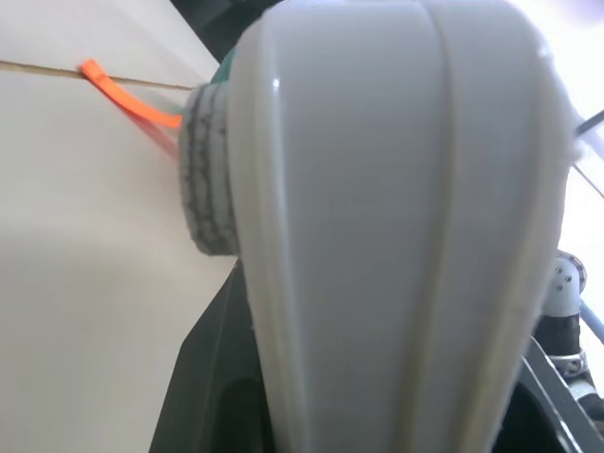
(1) Depth of point (314, 40) from the viewer? [centimetres] Round it. Leave out the unit.
Solution: 6
(2) Estimate depth: point (486, 314). [centimetres] Round it. Leave out the unit.
Solution: 6
(3) What's the camera depth reading for point (448, 336)? [centimetres] Round it. Leave out the unit.
Solution: 6
